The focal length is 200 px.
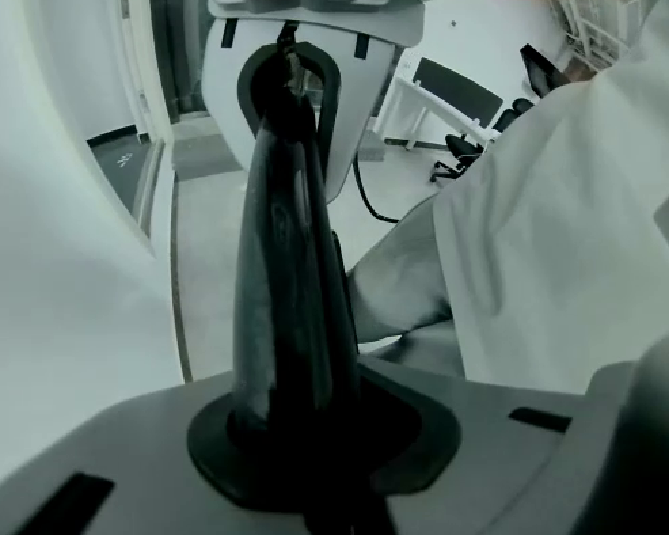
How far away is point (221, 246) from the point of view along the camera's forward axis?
103.3 centimetres

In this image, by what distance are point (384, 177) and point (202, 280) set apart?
1679mm

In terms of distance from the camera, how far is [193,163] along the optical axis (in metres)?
1.13

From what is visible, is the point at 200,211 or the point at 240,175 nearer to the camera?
the point at 200,211

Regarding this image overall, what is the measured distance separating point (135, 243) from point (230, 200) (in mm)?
764

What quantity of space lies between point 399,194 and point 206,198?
5.000ft

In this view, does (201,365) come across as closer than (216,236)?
Yes

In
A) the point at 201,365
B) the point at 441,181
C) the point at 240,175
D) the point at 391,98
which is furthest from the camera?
the point at 441,181

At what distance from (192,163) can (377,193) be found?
4.746 feet

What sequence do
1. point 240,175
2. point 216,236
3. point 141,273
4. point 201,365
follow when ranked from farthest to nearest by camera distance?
1. point 240,175
2. point 216,236
3. point 201,365
4. point 141,273

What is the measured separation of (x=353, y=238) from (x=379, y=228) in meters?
0.24

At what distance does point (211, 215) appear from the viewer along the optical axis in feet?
3.59

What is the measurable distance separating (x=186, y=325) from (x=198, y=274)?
265mm

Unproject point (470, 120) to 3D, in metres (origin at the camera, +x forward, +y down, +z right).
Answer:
(1.134, -1.032, 1.001)

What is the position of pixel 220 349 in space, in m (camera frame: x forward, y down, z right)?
(0.817, 0.382, -0.509)

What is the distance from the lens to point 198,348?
78.6 centimetres

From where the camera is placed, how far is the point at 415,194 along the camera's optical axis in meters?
1.77

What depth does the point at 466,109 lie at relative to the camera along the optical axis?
111.7 centimetres

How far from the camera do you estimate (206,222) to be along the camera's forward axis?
3.505 feet

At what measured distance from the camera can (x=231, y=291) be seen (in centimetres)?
94.5

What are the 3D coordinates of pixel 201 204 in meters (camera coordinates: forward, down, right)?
(1.108, -0.398, -0.842)

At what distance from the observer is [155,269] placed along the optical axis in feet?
2.13

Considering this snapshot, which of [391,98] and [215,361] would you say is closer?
[215,361]
